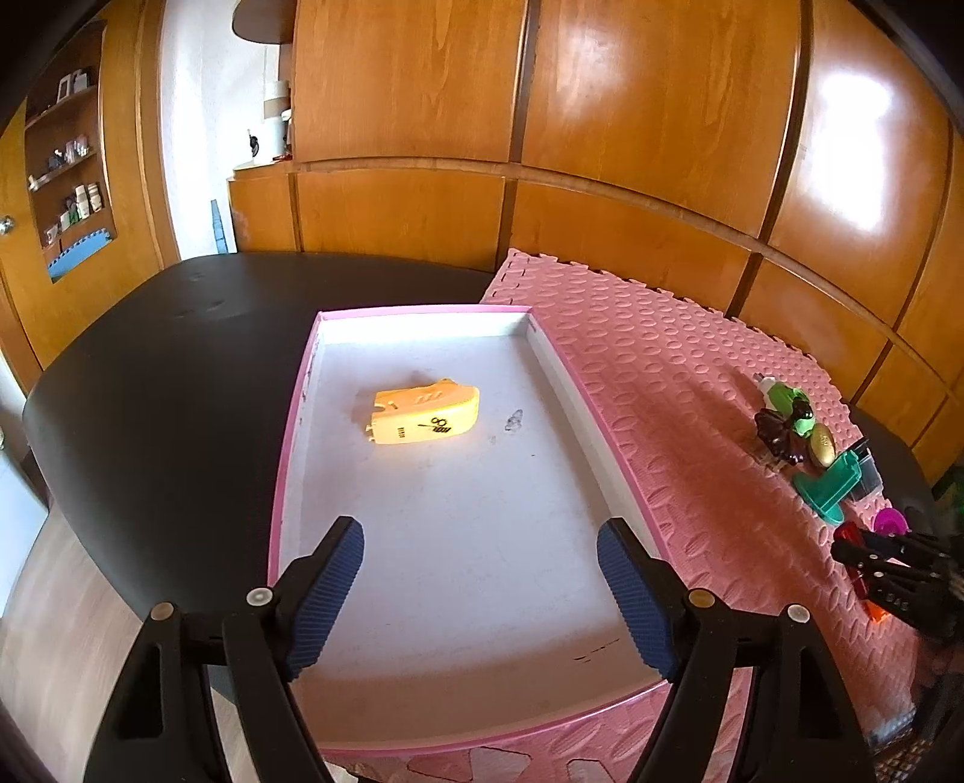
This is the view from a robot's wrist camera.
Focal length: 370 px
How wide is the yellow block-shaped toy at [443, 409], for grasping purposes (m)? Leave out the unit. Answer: 0.033
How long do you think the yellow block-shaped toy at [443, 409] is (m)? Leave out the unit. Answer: 0.066
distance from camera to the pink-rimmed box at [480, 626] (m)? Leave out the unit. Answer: 0.159
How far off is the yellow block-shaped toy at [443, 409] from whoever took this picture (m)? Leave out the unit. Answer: 0.222
